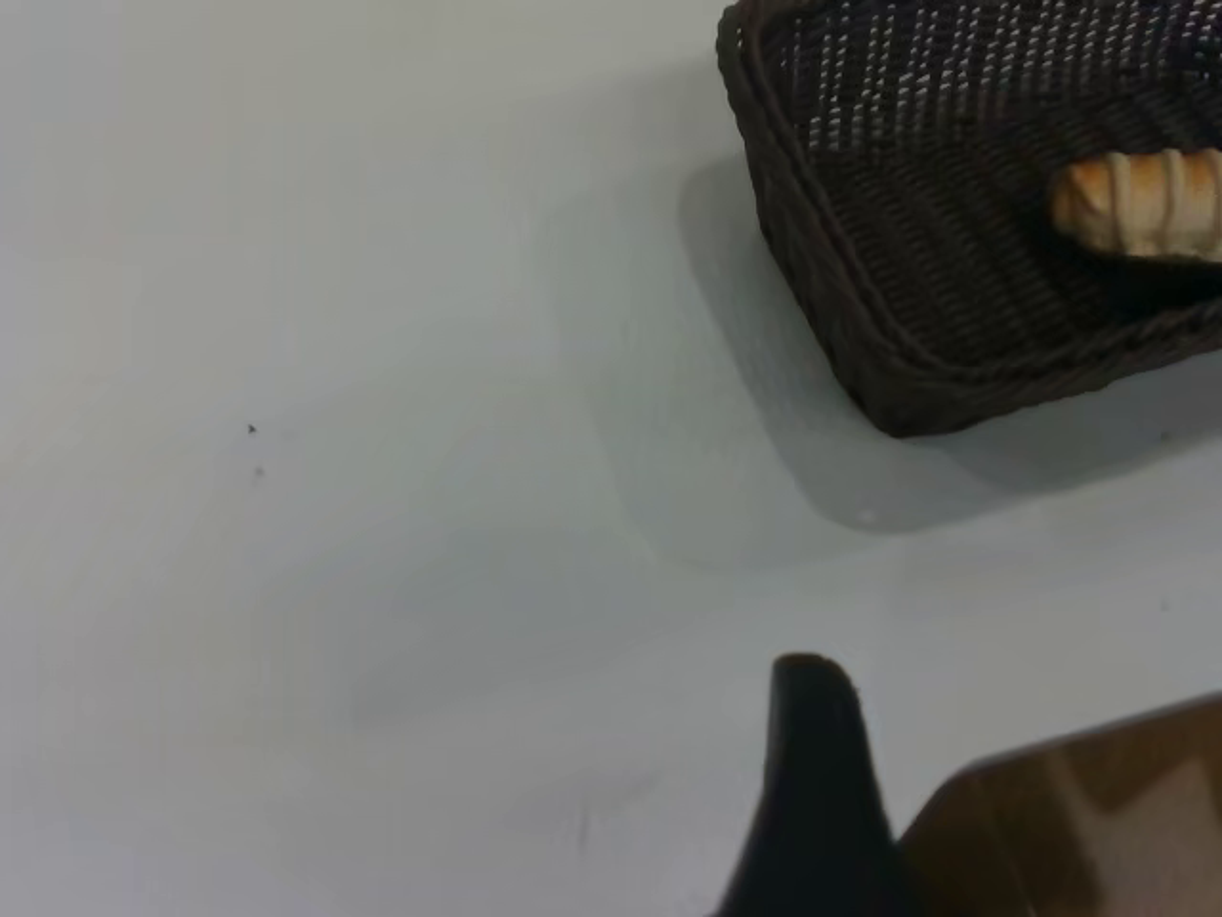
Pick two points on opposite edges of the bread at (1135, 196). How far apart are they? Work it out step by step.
Actual size ≈ 4.2 cm
Edge pixels: (1135, 153), (1135, 258)
Size in pixels = 258 - 153 = 105 px
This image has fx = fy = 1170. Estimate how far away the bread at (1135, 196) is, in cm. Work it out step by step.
Depth = focal length · actual size / size in pixels = 1170 · 4.2 / 105 = 46.8 cm
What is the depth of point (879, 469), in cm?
47.2
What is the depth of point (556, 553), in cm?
45.7
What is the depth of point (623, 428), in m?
0.481
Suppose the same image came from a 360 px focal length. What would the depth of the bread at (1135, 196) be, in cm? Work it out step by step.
Depth = focal length · actual size / size in pixels = 360 · 4.2 / 105 = 14.4 cm
